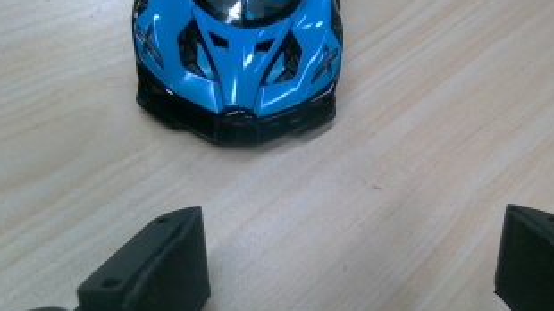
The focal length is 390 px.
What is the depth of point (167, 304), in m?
0.073
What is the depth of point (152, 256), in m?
0.071
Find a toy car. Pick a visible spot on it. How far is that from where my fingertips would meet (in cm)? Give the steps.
Where the fingertips would meet: pixel (347, 229), depth ≈ 11.4 cm
Toy car: pixel (238, 58), depth ≈ 12.2 cm
Forward = object depth - fingertip depth = 12.2 - 11.4 = 0.8 cm
Right of the fingertips ≈ -3.4 cm
Down from the fingertips ≈ -5.4 cm
Total distance = √(forward² + right² + down²) = √(0.8² + (-3.4)² + (-5.4)²) = 6.4 cm
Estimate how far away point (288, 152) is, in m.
0.135
